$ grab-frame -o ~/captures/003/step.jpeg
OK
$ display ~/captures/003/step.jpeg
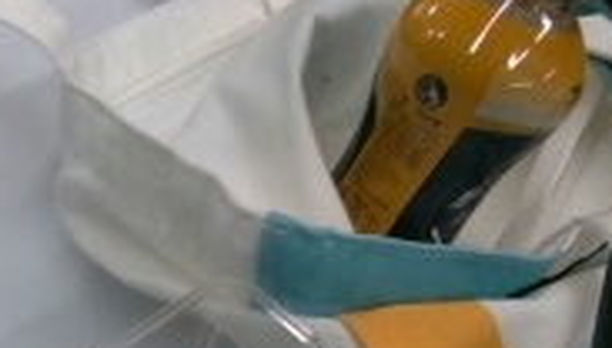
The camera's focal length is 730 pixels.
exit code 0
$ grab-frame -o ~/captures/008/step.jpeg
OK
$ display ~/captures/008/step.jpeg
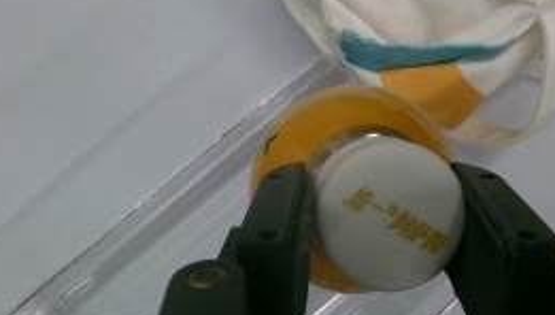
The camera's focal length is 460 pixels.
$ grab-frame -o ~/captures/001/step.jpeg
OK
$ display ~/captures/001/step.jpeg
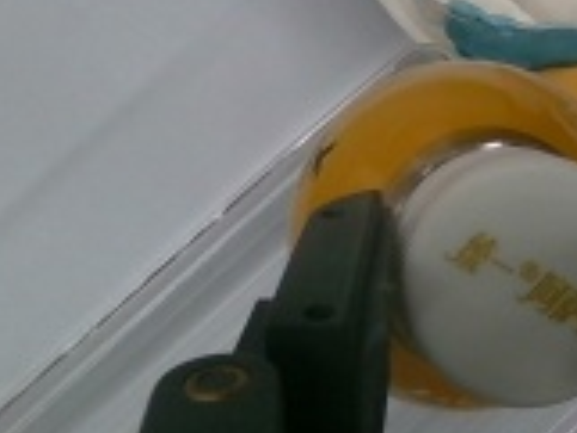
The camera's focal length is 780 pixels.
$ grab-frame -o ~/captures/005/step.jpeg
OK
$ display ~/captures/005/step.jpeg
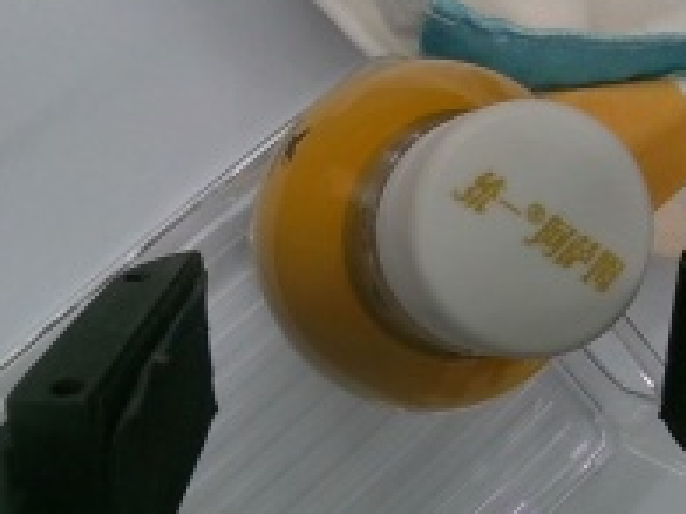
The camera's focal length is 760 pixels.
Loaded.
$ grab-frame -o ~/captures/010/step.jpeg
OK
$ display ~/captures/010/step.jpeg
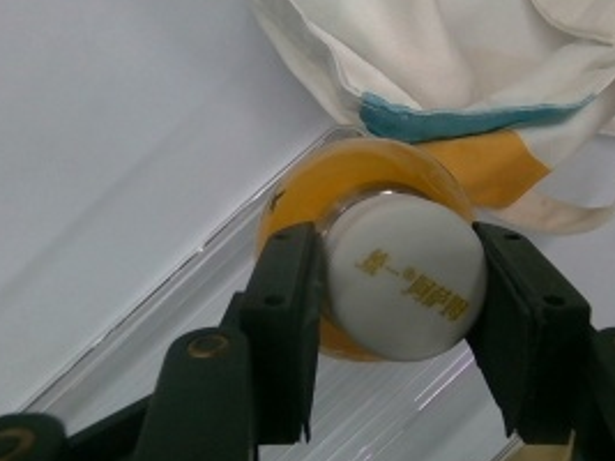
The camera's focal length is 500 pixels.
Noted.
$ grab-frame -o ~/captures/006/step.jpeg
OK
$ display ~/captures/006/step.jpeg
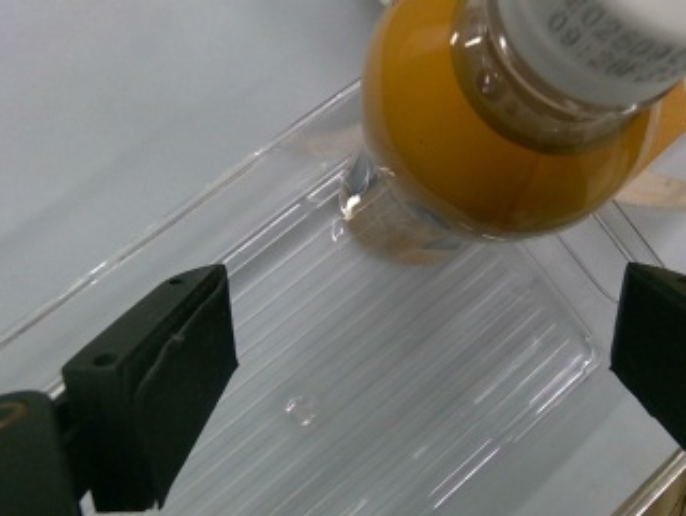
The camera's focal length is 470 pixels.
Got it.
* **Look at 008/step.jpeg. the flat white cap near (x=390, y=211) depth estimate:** 8.8 cm
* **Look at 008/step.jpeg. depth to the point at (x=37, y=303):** 33.4 cm
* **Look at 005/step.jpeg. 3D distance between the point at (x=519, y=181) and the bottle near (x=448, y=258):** 1.2 cm
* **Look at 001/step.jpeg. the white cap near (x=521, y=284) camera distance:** 8.9 cm
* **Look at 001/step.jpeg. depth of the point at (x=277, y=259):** 29.9 cm
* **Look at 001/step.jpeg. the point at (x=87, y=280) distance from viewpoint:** 30.6 cm
